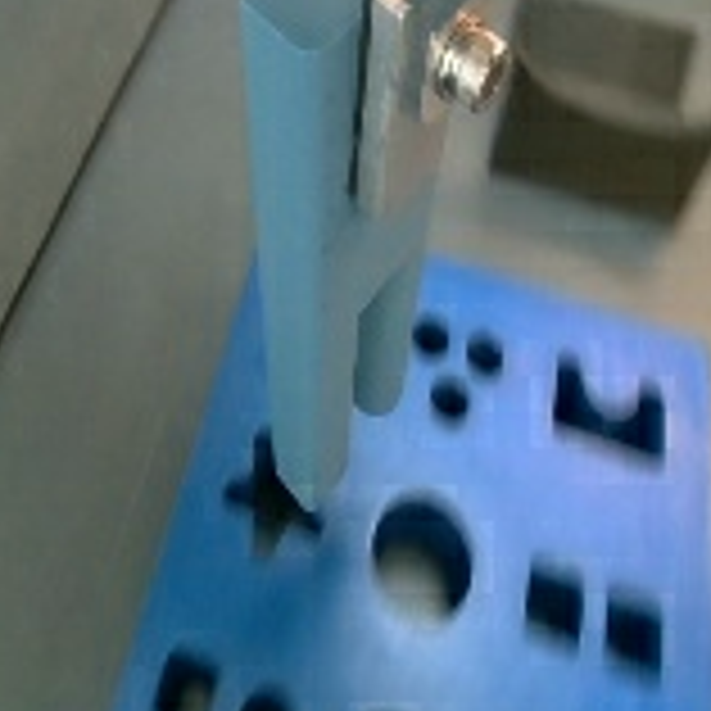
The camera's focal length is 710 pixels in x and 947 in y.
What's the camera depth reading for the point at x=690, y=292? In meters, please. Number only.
0.434
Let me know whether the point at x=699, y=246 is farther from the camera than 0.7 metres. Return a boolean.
False
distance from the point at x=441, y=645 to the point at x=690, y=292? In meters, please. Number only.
0.243
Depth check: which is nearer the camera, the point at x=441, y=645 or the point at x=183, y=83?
point at x=441, y=645
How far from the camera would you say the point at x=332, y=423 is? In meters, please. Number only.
0.207
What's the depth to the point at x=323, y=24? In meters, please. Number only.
0.111
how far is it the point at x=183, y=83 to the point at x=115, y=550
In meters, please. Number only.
0.245
